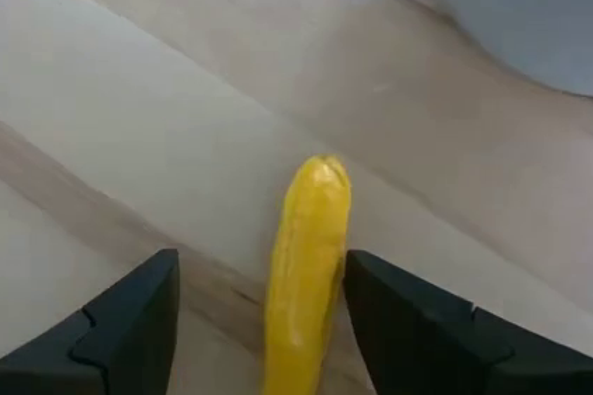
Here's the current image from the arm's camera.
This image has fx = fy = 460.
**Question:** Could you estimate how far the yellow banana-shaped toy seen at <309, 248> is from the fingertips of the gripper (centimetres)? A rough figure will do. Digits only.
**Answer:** 1

